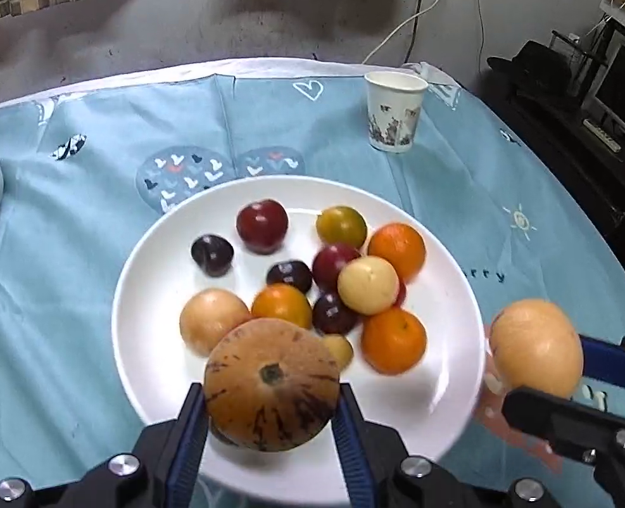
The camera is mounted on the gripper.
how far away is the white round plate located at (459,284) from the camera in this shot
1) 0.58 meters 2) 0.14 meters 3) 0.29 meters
3)
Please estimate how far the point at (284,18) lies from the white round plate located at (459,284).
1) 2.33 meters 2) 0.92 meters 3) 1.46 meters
2)
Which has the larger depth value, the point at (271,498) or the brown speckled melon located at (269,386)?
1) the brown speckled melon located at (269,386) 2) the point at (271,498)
2)
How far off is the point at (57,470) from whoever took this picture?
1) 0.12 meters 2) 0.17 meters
2)
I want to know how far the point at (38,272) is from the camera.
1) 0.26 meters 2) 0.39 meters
1)
